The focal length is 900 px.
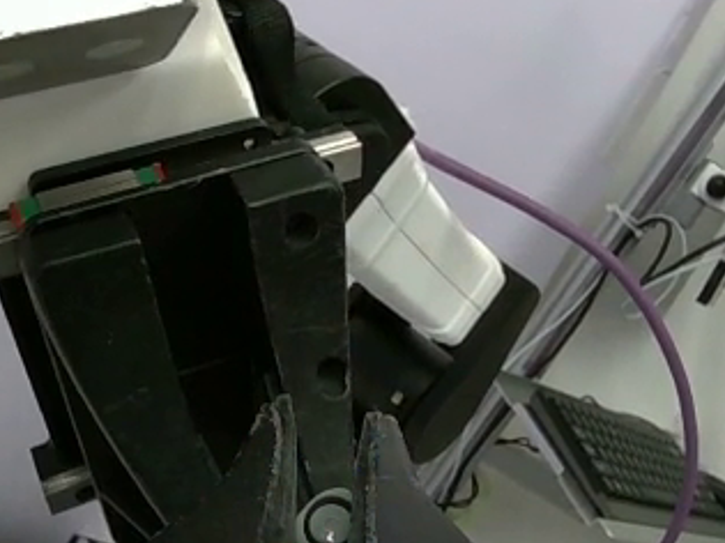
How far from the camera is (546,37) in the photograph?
857mm

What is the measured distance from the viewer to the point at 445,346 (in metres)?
0.508

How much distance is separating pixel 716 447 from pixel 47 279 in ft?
3.823

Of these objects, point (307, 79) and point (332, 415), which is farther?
point (307, 79)

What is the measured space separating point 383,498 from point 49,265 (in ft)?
0.278

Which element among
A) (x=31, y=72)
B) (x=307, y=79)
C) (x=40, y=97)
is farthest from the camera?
(x=307, y=79)

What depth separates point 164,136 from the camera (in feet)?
0.592

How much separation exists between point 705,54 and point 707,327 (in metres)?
0.351

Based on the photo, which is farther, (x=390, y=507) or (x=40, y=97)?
(x=40, y=97)

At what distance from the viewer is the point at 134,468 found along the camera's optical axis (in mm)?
175

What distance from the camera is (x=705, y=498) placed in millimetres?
967

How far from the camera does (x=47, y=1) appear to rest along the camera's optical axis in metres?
0.129

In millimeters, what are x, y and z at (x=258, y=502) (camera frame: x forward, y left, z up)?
(100, 12, -26)

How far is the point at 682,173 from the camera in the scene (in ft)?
2.827

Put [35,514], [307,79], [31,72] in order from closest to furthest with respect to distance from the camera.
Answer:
[31,72] < [307,79] < [35,514]

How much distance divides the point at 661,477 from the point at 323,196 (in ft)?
2.706

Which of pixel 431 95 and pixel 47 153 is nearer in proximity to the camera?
pixel 47 153

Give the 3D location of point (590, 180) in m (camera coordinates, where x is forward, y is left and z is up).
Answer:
(0.925, -0.233, 0.092)

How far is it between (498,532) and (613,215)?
0.443 metres

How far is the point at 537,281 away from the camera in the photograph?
3.095 ft

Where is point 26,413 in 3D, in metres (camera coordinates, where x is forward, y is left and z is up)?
(0.804, 0.301, -0.127)

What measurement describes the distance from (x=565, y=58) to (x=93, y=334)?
0.775 meters

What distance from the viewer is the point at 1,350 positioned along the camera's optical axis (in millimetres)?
780
